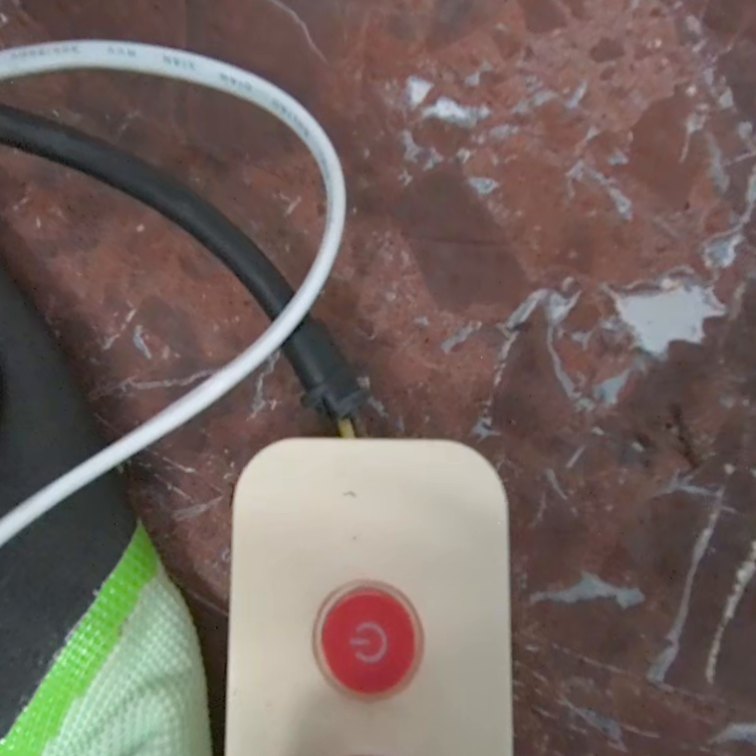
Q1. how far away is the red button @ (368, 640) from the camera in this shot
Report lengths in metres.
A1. Depth: 0.108 m.

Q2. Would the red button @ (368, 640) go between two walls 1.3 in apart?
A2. Yes.

